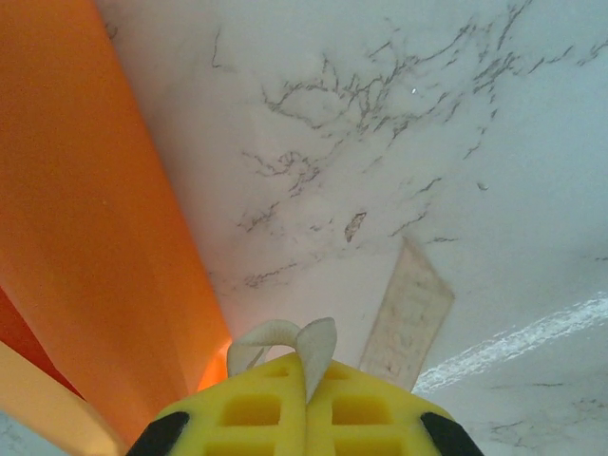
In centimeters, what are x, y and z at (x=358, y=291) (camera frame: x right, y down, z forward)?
(2.3, 2.6, 16.0)

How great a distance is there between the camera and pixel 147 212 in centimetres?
14.1

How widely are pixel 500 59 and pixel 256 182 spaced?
0.099 meters

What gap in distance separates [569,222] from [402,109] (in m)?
0.068

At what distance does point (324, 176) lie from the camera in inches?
5.88

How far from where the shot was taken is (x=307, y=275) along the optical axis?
167 mm

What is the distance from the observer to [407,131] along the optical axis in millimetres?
133

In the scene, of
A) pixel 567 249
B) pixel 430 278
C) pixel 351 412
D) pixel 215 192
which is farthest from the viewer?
pixel 215 192

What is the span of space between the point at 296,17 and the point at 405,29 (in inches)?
1.54

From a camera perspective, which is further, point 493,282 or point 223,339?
point 223,339

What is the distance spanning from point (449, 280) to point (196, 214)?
116 millimetres

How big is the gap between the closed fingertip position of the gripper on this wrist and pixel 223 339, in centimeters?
9.8

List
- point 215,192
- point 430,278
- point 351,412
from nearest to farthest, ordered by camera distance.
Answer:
point 351,412 < point 430,278 < point 215,192

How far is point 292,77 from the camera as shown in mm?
142

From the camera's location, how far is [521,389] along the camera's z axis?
148mm

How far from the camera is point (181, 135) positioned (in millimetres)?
167

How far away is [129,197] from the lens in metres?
0.132

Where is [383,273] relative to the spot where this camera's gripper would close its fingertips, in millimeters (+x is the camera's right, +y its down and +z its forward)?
(32, -19, 60)

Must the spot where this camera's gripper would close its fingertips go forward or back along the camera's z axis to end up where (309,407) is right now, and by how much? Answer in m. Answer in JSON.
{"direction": "back", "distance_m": 0.027}

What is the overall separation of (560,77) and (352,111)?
6.5cm

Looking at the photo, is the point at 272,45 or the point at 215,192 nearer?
the point at 272,45

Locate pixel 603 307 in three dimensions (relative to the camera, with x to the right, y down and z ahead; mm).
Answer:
(104, 26, 128)

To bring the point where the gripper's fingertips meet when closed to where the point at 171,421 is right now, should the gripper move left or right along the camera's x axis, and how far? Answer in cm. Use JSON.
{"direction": "left", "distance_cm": 2.3}

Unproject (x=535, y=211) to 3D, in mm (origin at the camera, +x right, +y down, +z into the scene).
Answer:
(79, -7, 126)

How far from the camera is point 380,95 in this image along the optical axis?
0.132 metres

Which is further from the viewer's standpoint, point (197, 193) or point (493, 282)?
point (197, 193)
